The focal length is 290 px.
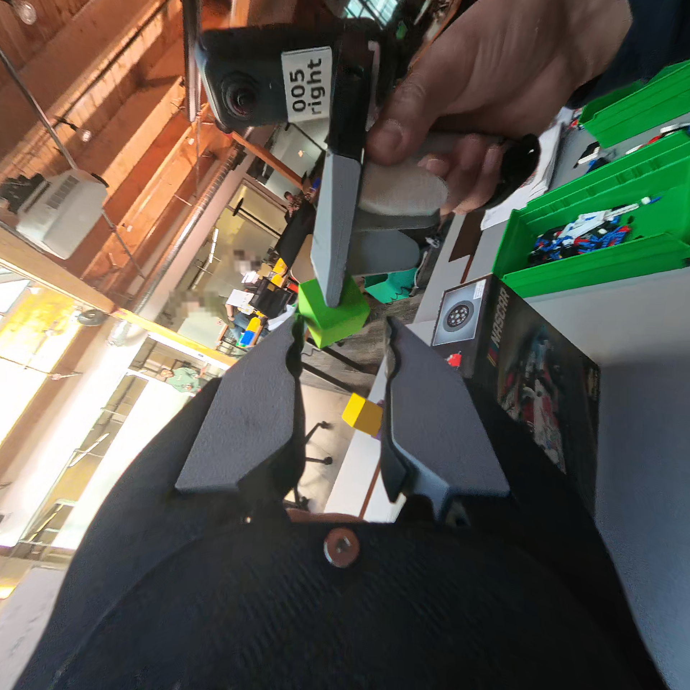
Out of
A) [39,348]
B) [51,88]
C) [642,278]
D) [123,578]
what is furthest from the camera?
[39,348]

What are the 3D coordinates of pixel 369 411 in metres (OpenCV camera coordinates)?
(0.023, 0.064, 0.277)

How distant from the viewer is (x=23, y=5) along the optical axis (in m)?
2.135

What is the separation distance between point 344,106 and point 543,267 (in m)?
0.583

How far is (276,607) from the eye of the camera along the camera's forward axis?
43 mm

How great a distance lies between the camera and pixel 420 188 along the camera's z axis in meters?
0.136

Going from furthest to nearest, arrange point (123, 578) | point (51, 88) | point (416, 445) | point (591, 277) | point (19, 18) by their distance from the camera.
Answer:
point (51, 88) > point (19, 18) > point (591, 277) > point (416, 445) > point (123, 578)

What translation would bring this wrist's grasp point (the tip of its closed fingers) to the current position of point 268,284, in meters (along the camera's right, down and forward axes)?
(-1.052, -0.819, 3.856)

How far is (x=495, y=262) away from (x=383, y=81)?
0.592 metres

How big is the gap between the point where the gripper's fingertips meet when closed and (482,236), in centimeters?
95.4

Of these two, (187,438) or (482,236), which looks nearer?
(187,438)

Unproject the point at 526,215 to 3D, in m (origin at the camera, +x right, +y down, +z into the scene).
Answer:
(0.436, -0.312, 0.696)

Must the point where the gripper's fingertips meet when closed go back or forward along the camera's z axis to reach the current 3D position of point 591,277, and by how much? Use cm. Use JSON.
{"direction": "forward", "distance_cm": 38.9}

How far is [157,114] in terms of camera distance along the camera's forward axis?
438.0 centimetres

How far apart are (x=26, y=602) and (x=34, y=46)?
169.82 inches

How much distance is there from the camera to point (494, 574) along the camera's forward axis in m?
0.047

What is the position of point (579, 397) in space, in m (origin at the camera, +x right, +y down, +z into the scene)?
(0.316, 0.071, 0.391)

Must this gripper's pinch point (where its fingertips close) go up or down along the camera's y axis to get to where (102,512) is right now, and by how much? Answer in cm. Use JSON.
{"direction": "down", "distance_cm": 4.9}

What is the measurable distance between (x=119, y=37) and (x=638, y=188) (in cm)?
460.1

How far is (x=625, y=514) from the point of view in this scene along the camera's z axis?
1.120ft

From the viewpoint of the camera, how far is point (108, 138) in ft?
12.314

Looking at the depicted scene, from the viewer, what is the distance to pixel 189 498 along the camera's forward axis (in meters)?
0.061

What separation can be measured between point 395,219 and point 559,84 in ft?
0.408

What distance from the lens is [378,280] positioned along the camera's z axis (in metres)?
2.807

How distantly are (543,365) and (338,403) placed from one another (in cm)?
237.1

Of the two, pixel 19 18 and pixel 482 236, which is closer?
pixel 482 236

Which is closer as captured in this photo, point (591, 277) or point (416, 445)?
point (416, 445)
